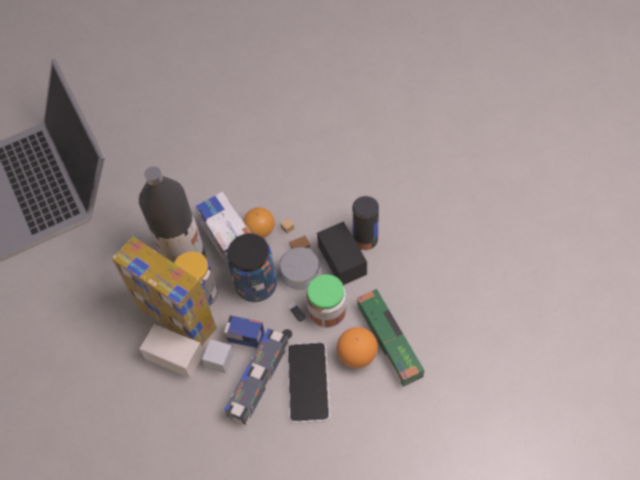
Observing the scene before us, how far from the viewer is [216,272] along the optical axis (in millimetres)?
1726

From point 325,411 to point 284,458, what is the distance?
4.50 inches

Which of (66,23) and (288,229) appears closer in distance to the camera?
(288,229)

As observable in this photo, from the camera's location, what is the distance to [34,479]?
1523mm

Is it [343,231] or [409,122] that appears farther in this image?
[409,122]

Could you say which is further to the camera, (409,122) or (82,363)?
(409,122)

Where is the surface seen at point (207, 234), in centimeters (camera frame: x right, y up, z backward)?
(-23.9, 1.2, -176.5)

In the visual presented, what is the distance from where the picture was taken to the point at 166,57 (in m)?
2.039

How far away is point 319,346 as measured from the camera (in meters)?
1.622

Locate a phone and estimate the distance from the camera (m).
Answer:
(308, 383), 1.584 m

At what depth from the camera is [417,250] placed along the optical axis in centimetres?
173.0

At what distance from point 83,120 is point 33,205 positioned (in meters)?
0.243

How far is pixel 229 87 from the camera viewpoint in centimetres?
198.0

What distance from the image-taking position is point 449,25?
80.65 inches

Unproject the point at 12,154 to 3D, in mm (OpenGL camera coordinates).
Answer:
(-701, 195, -1892)

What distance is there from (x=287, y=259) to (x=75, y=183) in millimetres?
513

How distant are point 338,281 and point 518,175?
50.5 centimetres

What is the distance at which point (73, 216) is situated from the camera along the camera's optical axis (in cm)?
179.9

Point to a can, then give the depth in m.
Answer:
(365, 222), 1.636 m
